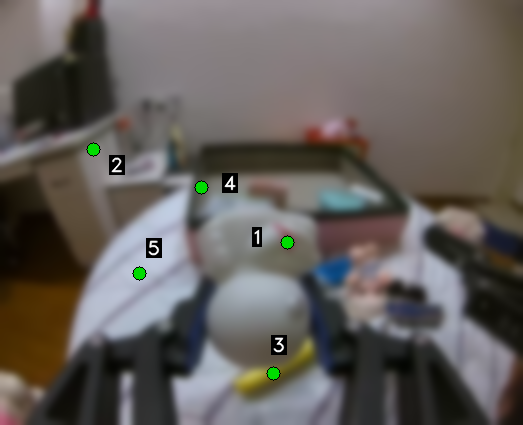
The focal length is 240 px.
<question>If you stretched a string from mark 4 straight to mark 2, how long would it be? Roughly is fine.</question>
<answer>0.85 m</answer>
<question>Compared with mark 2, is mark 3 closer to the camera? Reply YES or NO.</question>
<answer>YES</answer>
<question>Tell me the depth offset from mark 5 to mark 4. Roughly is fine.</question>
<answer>0.13 m</answer>
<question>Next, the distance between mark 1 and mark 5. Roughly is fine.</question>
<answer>0.21 m</answer>
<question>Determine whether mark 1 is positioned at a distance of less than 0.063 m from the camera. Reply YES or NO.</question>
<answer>NO</answer>
